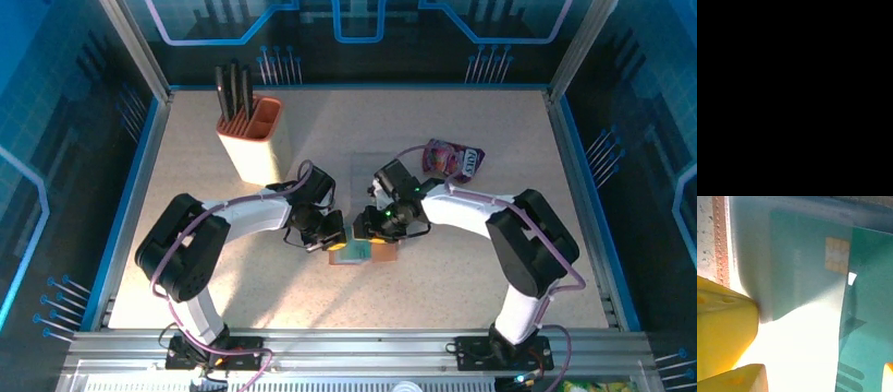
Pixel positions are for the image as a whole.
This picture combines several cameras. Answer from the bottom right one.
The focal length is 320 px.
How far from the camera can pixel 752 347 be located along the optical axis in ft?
0.50

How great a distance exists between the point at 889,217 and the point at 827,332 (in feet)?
0.15

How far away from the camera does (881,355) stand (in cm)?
10.0

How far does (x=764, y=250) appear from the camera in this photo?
0.388 feet

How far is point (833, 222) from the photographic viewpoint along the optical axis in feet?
0.31

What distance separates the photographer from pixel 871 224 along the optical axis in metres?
0.09

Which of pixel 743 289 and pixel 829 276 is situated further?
pixel 743 289

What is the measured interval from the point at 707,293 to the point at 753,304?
0.060ft

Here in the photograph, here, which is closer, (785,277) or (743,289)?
(785,277)

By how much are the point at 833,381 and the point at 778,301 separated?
0.118 ft

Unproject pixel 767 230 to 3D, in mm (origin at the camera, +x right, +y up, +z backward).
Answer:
(-10, 23, -113)

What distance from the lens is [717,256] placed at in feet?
0.51

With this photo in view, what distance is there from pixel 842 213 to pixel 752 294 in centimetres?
5.8

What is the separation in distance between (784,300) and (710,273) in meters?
0.07

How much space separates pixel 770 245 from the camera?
0.12 m

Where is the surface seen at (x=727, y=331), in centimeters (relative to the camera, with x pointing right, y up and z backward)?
(-2.3, -1.3, -11.3)

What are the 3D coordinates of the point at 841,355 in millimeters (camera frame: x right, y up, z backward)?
(16, -21, -112)

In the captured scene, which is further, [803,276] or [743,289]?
[743,289]

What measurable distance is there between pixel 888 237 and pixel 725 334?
64 millimetres

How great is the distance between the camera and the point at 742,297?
130 millimetres

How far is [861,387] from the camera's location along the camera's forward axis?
4.39 inches
